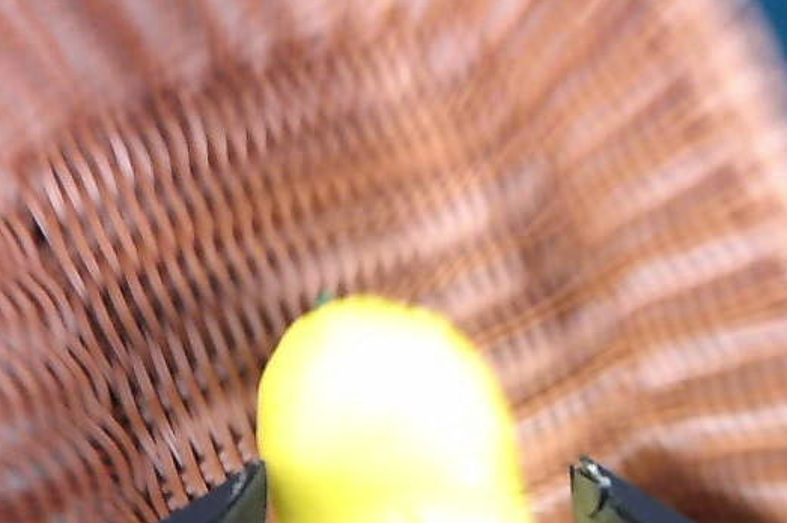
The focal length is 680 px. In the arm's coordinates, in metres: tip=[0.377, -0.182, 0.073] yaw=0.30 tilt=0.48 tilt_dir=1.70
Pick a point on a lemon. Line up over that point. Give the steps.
Lemon: at (393, 471)
Spot straight below the gripper: (421, 482)
Error right in the image ≈ -0.005 m
Error up in the image ≈ 0.003 m
Image right, in the arm's axes = (cos(yaw), sin(yaw)) = (cos(0.30), sin(0.30)) = (0.955, 0.296)
Image up, in the arm's axes = (-sin(yaw), cos(yaw)) = (-0.296, 0.955)
Move = error right × image right + error up × image up = -0.005 × (0.955, 0.296) + 0.003 × (-0.296, 0.955) = (-0.006, 0.001) m
Target = tip + move = (0.377, -0.182) + (-0.006, 0.001) = (0.371, -0.181) m
Length of the move = √((-0.006)² + 0.001²) = 0.006 m
Lined up to begin with (within 0.02 m)? 0.006 < 0.02, so yes
